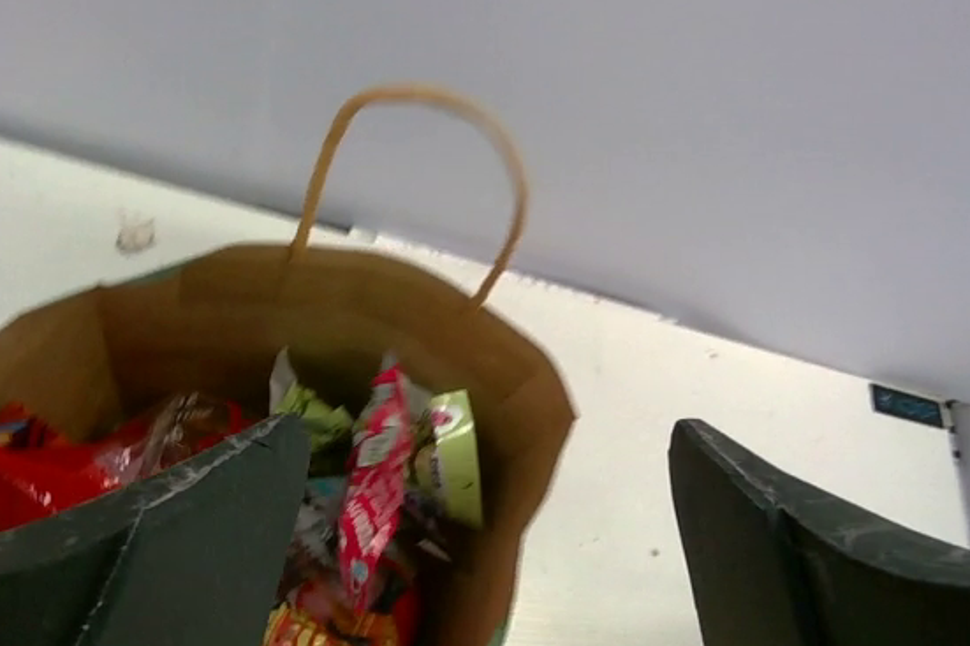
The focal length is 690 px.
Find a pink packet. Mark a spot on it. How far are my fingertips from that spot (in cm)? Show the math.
Where the fingertips would meet: at (484, 433), depth ≈ 14.9 cm
Pink packet: at (384, 437), depth ≈ 29.1 cm
Ahead = object depth - fingertip depth = 29.1 - 14.9 = 14.2 cm
Right of the fingertips ≈ -4.7 cm
Down from the fingertips ≈ 1.8 cm
Total distance = sqrt(ahead^2 + right^2 + down^2) = sqrt(14.2^2 + (-4.7)^2 + 1.8^2) = 15.1 cm
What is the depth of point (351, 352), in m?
0.332
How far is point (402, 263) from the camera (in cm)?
27.8
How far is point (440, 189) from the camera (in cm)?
53.2
